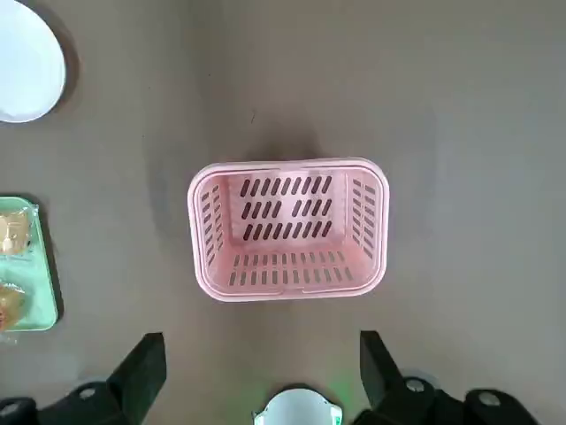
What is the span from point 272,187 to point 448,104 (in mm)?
332

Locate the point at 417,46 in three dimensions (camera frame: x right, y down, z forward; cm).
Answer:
(21.8, -27.3, 55.4)

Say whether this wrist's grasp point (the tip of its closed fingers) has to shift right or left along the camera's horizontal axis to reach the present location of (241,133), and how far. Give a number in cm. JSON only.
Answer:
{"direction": "left", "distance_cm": 6.4}

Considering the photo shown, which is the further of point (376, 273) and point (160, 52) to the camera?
point (160, 52)

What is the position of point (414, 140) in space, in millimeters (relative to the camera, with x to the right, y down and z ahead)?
(226, -128, 593)

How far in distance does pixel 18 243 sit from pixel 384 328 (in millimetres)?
695

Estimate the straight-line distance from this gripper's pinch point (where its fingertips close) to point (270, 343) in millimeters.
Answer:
575

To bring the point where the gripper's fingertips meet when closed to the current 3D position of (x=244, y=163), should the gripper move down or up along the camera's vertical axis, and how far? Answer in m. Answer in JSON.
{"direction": "up", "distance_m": 0.123}

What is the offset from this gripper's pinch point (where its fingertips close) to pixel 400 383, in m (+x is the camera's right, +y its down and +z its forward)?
(0.043, -0.005, -0.056)

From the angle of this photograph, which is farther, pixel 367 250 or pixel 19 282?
pixel 19 282

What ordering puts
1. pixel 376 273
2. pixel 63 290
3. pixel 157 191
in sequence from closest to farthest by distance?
pixel 376 273
pixel 157 191
pixel 63 290

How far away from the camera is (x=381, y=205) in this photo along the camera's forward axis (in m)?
0.474

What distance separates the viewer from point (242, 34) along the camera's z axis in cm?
54.6

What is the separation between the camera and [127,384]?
107 mm

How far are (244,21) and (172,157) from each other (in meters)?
0.251

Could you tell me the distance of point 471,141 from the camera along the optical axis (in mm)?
594

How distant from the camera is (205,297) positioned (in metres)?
0.665

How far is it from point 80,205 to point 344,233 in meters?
0.483

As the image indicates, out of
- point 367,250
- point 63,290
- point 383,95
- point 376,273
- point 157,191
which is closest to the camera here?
point 376,273

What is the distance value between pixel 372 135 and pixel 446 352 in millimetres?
475

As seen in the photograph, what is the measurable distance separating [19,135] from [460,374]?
963mm

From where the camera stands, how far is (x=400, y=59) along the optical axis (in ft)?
1.833

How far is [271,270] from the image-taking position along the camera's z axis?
1.850ft

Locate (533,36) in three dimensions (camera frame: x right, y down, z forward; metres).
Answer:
(0.405, -0.288, 0.552)

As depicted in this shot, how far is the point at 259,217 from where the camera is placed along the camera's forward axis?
625 millimetres

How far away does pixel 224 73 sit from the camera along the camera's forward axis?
0.561m

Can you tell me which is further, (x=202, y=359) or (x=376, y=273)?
(x=202, y=359)
